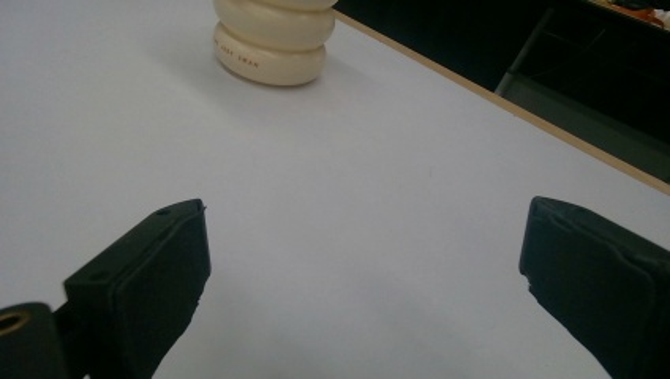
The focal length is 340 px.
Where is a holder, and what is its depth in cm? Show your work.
Location: (272, 43)
Edges: (215, 43), (324, 43)
Size in the image = 324 − 215 = 109 px
True size ≈ 9.3 cm
Distance = focal length × true size / size in the image = 340 × 9.3 / 109 = 29.0 cm
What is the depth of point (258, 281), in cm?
16.3
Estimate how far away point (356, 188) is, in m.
0.233
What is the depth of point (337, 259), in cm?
18.5
